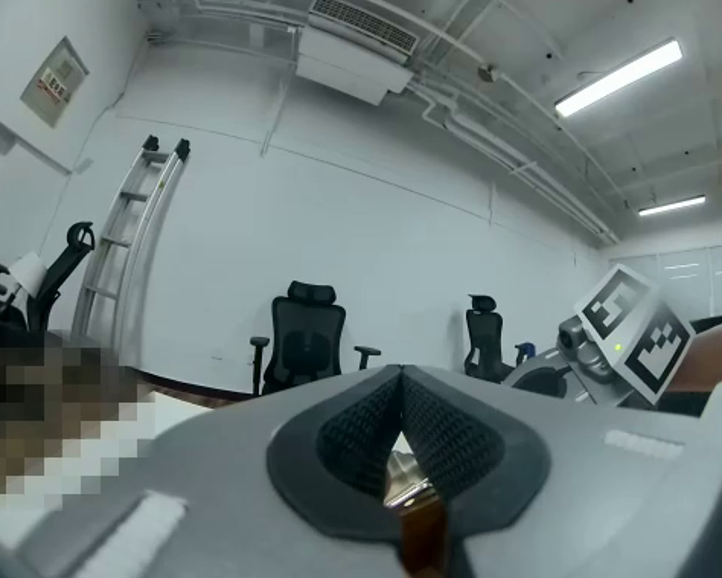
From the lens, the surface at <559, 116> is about 539.6 cm away.
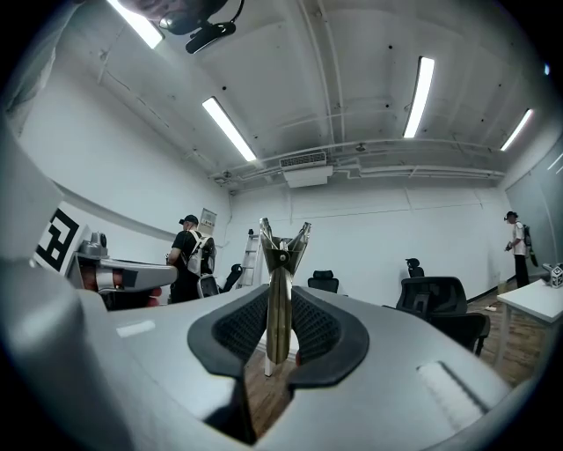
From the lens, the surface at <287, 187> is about 1084.2 cm away.
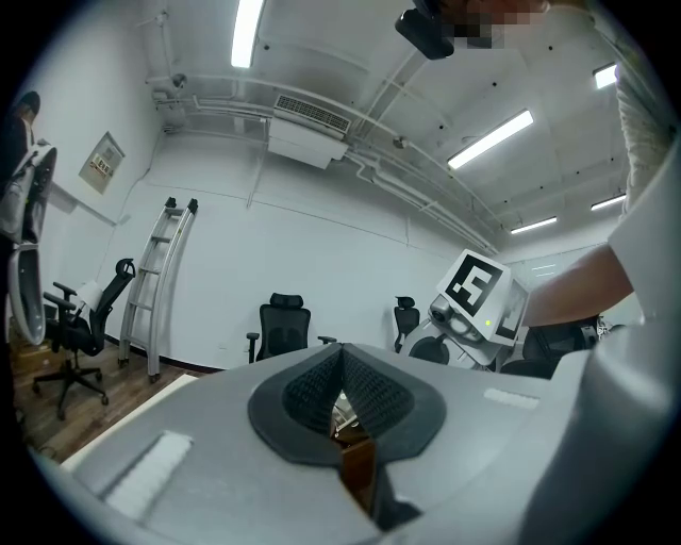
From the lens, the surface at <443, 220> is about 952.4 cm away.
